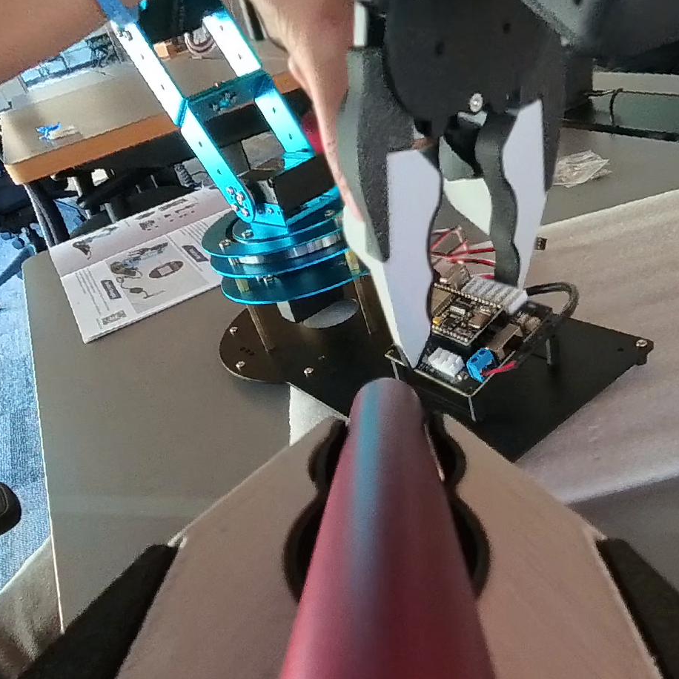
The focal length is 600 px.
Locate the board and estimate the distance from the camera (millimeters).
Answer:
(485,342), 285 millimeters

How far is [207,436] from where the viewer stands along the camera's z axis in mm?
358

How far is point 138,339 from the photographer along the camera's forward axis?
1.680 feet

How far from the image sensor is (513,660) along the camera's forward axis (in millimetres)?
65

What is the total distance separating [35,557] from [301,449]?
41.4 cm

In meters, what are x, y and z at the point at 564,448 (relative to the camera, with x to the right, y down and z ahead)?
(0.104, 0.051, 0.259)

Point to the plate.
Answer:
[569,380]

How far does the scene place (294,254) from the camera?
0.359 m

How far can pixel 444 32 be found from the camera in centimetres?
23.1

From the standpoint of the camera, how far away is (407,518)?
75mm

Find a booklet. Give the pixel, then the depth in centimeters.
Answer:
(130, 272), 65.6 centimeters

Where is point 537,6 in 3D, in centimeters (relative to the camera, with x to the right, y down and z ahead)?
(5.4, -8.3, 18.0)

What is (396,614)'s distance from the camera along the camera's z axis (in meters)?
0.056

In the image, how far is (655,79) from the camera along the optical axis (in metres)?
0.756
